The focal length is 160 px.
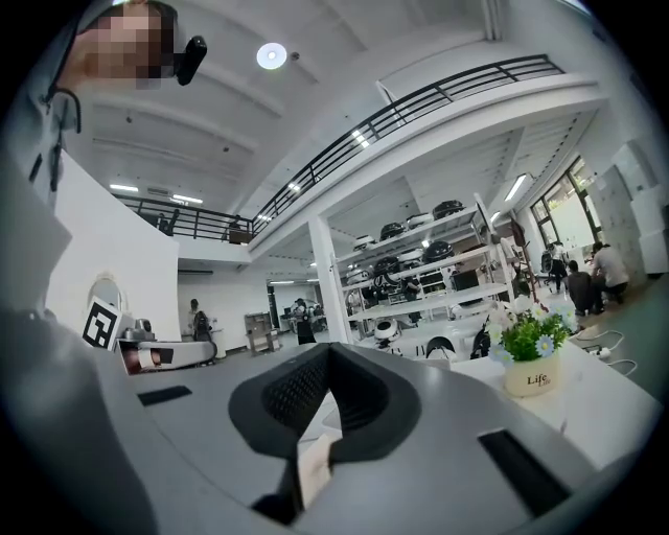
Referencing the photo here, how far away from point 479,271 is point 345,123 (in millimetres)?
5287

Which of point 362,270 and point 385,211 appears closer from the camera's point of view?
point 362,270

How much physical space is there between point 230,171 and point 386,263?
624.9 cm

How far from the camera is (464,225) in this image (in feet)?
5.598

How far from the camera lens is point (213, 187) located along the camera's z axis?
197.43 inches

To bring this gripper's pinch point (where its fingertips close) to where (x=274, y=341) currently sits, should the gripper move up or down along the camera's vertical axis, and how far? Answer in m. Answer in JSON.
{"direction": "down", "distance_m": 2.432}

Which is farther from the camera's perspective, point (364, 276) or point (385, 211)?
point (385, 211)

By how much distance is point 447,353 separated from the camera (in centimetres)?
103.8

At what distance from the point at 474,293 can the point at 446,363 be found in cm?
161.4

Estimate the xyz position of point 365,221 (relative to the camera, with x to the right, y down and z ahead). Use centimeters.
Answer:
(73.9, -102.4, 346.8)

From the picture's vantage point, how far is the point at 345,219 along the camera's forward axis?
3.296 metres

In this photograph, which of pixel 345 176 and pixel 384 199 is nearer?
pixel 345 176

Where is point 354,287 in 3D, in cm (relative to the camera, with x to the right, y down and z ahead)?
(29.5, 29.0, 208.0)

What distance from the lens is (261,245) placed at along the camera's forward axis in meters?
3.543

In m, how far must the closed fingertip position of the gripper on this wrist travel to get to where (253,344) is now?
5.416

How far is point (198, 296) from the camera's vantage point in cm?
360.5

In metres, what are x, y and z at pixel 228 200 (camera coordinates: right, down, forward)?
(-4.352, -2.761, 5.630)

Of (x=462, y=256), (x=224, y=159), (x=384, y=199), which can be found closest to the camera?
(x=462, y=256)

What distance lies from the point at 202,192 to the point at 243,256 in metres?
4.103

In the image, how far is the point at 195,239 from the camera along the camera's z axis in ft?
9.892

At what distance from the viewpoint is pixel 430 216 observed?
160.1 centimetres

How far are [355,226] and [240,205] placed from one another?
4.230 m

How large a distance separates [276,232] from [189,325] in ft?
10.409

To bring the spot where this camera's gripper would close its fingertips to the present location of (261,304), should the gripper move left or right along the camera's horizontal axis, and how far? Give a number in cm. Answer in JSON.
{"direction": "left", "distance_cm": 242.0}

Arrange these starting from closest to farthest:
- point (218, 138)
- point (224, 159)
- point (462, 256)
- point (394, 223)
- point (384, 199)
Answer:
point (462, 256) → point (394, 223) → point (384, 199) → point (218, 138) → point (224, 159)

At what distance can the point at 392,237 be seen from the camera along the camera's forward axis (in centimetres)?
180.3

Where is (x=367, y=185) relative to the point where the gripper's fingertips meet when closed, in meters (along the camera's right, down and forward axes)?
(0.462, -1.113, 1.813)
